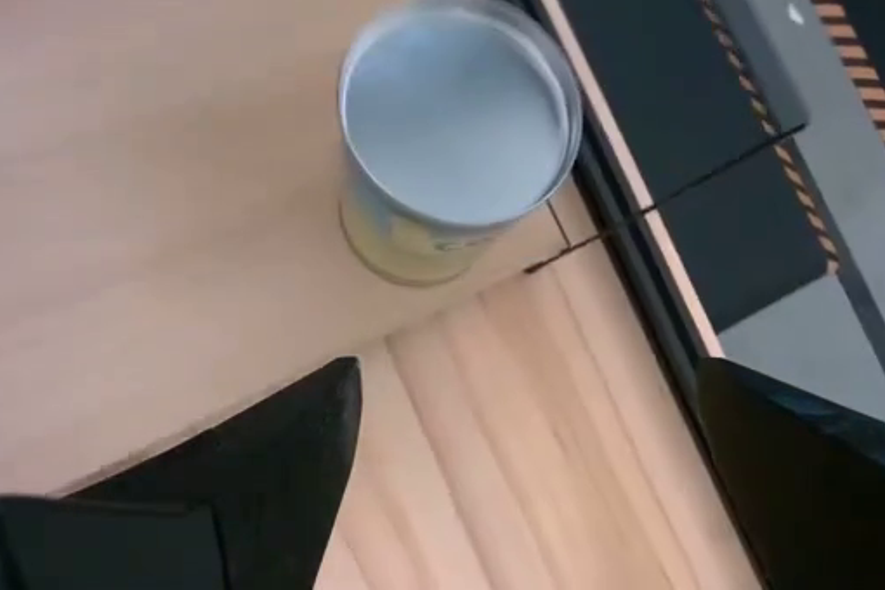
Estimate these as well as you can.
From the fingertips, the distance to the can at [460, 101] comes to 85 millimetres.
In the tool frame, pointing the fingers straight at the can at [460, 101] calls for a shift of 17 millimetres left and 47 millimetres up.
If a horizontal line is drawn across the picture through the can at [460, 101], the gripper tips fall below it.
